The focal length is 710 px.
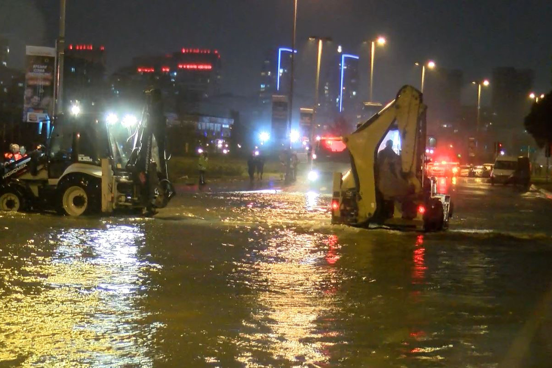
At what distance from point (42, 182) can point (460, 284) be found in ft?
40.3

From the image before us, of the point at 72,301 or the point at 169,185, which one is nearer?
the point at 72,301

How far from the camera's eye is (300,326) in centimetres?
831

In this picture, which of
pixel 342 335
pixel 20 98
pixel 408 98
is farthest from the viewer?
pixel 20 98

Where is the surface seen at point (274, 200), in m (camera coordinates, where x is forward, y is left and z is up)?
(26.56, 0.05, -0.63)

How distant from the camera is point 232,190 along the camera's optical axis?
32875mm

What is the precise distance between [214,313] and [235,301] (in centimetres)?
71

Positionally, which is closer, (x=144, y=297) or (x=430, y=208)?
(x=144, y=297)

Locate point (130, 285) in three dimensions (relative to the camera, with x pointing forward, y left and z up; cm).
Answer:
(1027, 210, -147)

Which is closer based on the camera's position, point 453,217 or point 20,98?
point 453,217

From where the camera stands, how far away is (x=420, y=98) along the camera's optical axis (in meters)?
16.8

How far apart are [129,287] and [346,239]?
6678mm

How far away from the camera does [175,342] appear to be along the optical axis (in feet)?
24.7

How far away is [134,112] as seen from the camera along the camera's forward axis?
19.6 m

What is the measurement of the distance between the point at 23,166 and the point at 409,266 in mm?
11387

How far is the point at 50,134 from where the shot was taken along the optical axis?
19.2 meters

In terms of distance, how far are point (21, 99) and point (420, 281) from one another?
2103 inches

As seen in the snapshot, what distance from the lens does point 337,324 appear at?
8.45 m

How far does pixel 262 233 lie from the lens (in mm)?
16578

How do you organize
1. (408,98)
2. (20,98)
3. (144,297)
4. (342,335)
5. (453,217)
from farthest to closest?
(20,98) → (453,217) → (408,98) → (144,297) → (342,335)

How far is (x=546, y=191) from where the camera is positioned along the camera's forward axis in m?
42.4

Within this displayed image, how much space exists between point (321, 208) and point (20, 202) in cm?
961

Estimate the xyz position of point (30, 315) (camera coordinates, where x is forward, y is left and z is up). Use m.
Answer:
(8.45, 2.93, -1.56)
